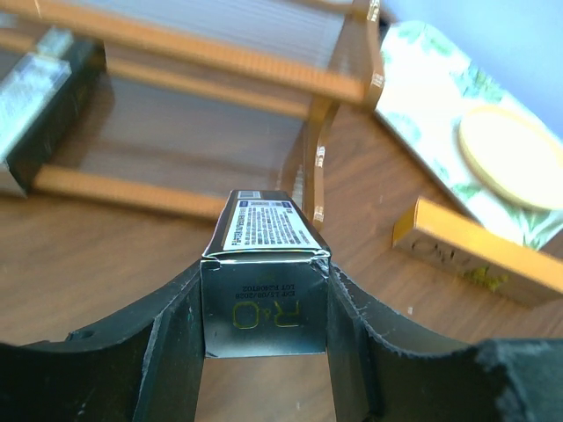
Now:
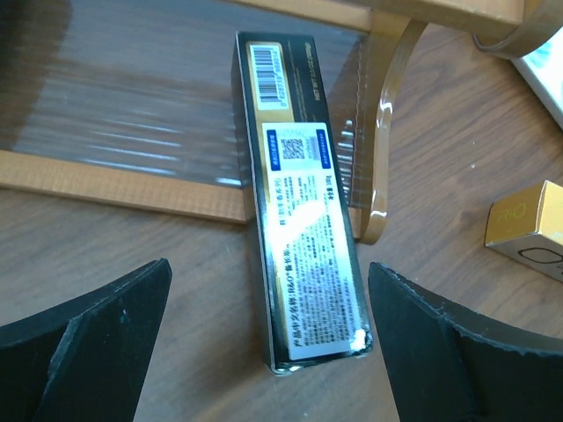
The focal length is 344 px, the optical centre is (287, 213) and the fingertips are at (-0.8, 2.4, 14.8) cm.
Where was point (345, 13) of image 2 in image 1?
[294, 109]
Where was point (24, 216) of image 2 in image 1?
[87, 217]
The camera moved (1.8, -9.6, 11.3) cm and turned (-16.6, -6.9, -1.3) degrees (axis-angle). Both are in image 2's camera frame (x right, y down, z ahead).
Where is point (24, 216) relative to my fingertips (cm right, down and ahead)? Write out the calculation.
Same point in image 1: (87, 217)
Lens distortion: small
Corrected for the turn = (87, 217) rotated by (16.6, 6.9, 1.3) degrees = (134, 113)
Disparity in x = 134 − 24 = 110 px
Pixels from centre = 134 − 287 = -153 px
Depth = (focal length × move right − pixels from centre × move ahead) / disparity = (344 × 1.8 − (-153) × 11.3) / 110 = (619.2 − (-1728.9)) / 110 = 2348.1 / 110 = 21.3 cm
Right of the camera ≈ -16.5 cm
Down from the camera ≈ 0.2 cm
From the fingertips = (right, down, depth) − fingertips = (-16.5, 0.2, 21.3) − (-0.8, 2.4, 14.8) = (-15.7, -2.2, 6.5) cm
Would the fingertips close on that exact spot? no
